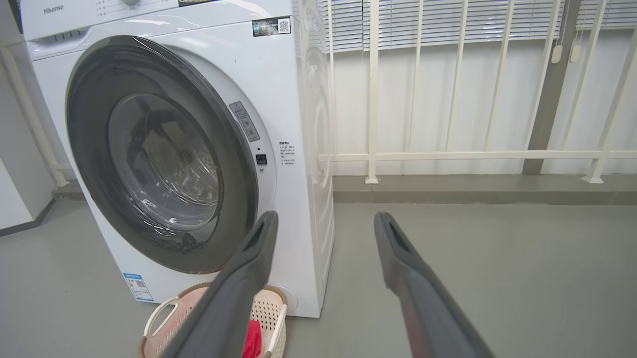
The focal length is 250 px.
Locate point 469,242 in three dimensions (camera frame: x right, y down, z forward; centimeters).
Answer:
(62.5, 17.8, 98.3)

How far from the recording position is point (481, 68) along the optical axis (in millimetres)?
1242

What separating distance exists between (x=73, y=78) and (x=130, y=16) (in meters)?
0.167

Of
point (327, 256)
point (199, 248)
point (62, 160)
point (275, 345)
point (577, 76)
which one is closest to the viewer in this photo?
point (275, 345)

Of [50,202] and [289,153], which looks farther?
[50,202]

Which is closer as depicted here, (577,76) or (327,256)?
(327,256)

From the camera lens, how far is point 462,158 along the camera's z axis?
4.470 ft

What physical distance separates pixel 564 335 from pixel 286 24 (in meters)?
0.946

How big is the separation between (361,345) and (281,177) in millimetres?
470

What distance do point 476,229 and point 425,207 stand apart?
0.945ft

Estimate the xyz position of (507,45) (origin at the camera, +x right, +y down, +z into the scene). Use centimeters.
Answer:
(96.3, -77.5, 117.2)

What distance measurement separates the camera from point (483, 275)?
809 millimetres

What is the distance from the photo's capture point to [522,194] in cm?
122.3

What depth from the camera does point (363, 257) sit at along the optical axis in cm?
94.7

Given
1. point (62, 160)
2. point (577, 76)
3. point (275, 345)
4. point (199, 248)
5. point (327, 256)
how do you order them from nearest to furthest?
point (275, 345)
point (199, 248)
point (327, 256)
point (577, 76)
point (62, 160)

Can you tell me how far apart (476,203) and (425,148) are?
0.414 metres

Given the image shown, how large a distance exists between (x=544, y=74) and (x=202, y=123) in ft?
5.362

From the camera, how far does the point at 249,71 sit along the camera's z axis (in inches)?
17.31

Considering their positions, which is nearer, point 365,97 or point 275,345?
point 275,345

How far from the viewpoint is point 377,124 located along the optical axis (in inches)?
56.52

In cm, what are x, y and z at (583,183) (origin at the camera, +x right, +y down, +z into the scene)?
(143.4, -8.7, 123.5)

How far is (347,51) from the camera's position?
130.5 cm

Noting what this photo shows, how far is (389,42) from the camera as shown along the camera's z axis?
1.225 metres
